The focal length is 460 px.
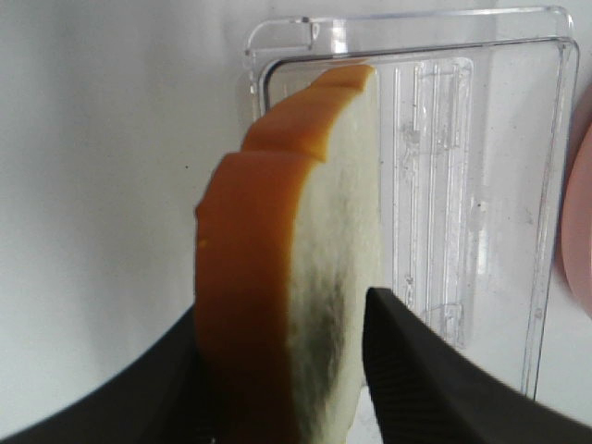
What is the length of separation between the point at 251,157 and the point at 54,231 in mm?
122

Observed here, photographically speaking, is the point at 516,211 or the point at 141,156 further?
the point at 516,211

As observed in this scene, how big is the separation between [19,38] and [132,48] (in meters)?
0.035

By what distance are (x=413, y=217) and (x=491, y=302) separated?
9.1 centimetres

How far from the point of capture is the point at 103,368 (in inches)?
7.58

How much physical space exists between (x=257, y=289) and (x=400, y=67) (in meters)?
0.166

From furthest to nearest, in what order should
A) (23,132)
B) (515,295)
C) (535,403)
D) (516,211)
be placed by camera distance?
(515,295)
(516,211)
(23,132)
(535,403)

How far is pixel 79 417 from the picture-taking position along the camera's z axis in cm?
6.6

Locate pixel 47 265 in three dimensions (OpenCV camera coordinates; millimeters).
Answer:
(-92, 24, 173)

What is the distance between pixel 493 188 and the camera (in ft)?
0.835

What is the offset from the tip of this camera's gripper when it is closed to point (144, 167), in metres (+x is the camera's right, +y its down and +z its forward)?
(-0.058, -0.045, 0.056)

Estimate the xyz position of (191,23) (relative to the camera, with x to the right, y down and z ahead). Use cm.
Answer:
(-3.8, -6.6, 16.9)

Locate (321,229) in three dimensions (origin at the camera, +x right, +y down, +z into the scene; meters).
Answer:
(0.005, 0.005, 0.088)

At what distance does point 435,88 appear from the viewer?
220mm

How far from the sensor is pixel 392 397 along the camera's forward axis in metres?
0.096

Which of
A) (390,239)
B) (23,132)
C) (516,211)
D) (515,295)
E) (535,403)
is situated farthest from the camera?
(515,295)

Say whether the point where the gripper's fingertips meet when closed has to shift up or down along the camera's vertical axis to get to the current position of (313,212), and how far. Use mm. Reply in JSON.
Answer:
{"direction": "up", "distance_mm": 30}

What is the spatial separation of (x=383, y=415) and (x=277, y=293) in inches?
2.02

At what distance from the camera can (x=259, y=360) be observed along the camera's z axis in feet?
0.240

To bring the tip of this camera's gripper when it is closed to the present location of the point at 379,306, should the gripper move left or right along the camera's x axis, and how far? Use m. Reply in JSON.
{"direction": "right", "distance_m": 0.020}

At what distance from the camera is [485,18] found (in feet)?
0.724

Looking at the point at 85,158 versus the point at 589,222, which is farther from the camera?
the point at 589,222

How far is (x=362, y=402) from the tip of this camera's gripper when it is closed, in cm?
16.6

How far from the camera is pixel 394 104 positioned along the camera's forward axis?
0.703ft

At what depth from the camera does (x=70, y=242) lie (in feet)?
0.570

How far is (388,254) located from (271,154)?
0.167 meters

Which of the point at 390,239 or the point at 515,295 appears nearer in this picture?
the point at 390,239
